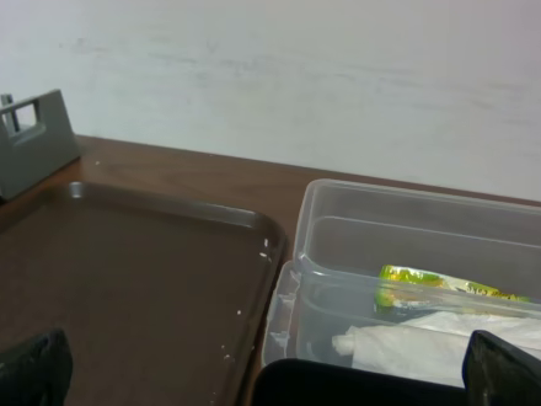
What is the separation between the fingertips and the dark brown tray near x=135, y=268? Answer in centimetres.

30.5 centimetres

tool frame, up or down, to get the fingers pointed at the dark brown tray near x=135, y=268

down

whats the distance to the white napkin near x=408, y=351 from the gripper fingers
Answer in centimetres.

22.1 centimetres

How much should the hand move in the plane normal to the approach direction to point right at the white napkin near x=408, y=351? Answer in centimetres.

right 10.3 centimetres, then down 13.1 centimetres

